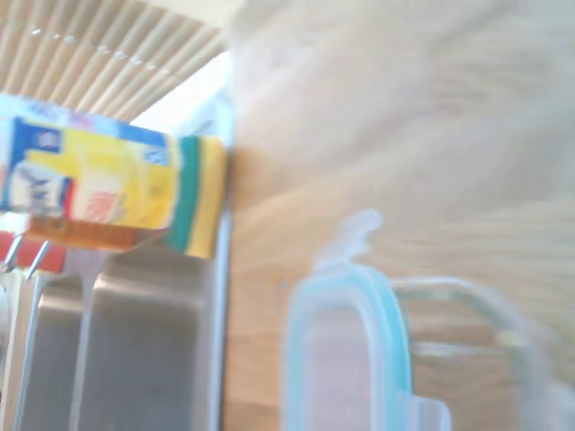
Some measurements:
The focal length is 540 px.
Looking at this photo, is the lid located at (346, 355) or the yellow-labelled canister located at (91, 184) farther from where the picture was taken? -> the yellow-labelled canister
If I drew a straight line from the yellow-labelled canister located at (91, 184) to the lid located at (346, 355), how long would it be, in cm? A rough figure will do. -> roughly 30 cm
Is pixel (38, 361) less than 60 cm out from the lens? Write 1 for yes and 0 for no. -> 0
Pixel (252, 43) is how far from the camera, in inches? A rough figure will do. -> roughly 18 in
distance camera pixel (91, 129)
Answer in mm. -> roughly 501 mm
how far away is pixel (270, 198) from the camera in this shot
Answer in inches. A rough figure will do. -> roughly 16 in
